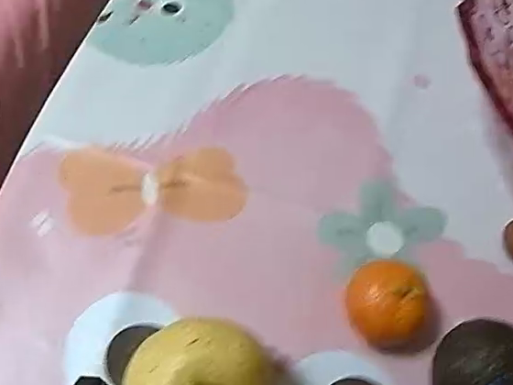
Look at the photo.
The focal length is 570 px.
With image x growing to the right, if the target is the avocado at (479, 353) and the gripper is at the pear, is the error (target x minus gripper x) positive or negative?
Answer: positive
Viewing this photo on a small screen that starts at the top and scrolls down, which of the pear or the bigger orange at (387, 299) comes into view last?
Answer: the pear
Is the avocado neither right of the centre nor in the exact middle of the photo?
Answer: no
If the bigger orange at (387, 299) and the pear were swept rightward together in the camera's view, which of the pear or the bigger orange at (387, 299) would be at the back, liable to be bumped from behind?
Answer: the pear
